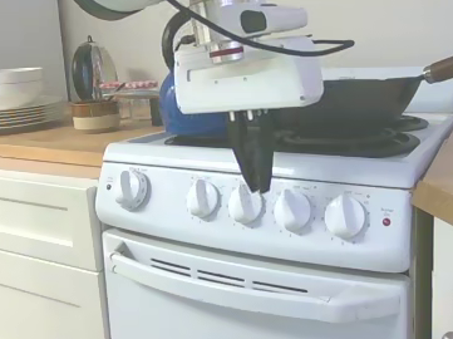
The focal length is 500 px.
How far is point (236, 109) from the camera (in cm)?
57.8
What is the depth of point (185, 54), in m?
0.599
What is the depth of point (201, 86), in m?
0.590
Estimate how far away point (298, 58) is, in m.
0.496
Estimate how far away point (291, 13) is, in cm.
51.1
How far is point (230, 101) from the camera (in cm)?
56.5
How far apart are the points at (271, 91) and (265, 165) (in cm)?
9.9
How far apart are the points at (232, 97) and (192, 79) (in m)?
0.067
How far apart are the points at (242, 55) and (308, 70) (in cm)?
8.0
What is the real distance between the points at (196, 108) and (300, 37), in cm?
16.7
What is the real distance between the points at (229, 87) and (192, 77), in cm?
6.2
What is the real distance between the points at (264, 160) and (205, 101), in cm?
9.9
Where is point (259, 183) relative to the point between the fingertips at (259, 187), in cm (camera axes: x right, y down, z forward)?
0.0, -0.7, -1.6
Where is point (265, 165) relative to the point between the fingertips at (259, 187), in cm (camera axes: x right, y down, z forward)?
0.7, -2.8, -1.0
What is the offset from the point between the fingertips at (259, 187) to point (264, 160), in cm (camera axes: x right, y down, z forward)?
0.6, -3.4, -1.3
